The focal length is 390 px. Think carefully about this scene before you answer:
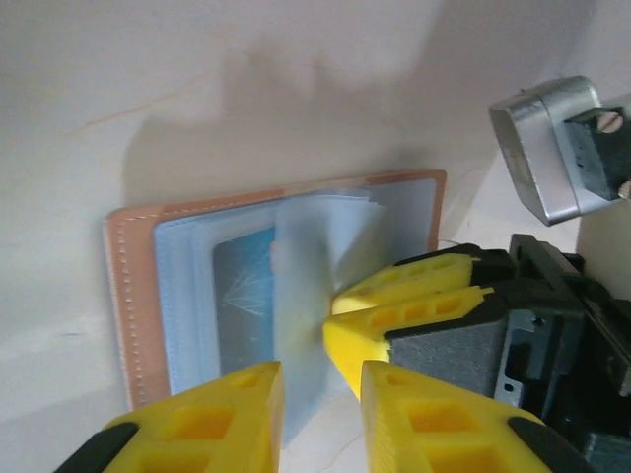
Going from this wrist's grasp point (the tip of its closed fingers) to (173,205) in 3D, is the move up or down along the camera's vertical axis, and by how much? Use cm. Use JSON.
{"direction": "up", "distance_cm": 4.4}

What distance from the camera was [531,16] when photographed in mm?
221

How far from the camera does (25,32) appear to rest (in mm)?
84

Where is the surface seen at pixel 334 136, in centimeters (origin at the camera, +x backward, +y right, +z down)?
(-15.0, 0.7, -3.8)

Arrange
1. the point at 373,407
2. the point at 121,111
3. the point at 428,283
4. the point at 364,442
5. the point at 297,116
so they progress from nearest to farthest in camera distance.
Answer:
the point at 373,407 < the point at 121,111 < the point at 297,116 < the point at 428,283 < the point at 364,442

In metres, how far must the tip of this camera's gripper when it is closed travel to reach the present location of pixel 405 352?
0.040

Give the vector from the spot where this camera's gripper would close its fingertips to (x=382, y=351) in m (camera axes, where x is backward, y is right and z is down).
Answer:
(-0.031, 0.020, 0.002)

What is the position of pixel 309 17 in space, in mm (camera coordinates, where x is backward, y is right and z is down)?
(-128, -2, -73)

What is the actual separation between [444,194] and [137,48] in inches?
6.39

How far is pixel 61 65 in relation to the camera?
90 millimetres

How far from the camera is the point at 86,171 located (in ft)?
0.325

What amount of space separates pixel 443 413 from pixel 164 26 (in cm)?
11.3

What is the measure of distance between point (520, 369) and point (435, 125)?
11.8cm

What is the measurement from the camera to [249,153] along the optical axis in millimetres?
128

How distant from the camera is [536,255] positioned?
0.148 meters

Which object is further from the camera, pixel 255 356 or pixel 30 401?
pixel 255 356

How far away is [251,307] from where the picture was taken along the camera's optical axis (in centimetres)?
13.5

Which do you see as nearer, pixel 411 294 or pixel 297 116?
pixel 297 116

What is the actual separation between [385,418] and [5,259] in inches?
3.73

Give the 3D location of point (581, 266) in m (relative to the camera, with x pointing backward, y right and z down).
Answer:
(-0.148, 0.102, 0.012)

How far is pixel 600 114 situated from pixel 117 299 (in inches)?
5.51

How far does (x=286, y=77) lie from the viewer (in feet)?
0.424

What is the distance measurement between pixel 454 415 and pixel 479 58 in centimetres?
18.8

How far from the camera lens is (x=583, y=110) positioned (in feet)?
0.345

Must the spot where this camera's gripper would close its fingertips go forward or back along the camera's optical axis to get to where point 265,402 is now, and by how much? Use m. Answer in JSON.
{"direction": "back", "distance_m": 0.023}

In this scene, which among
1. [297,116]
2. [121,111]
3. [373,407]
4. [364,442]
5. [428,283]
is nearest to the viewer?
[373,407]
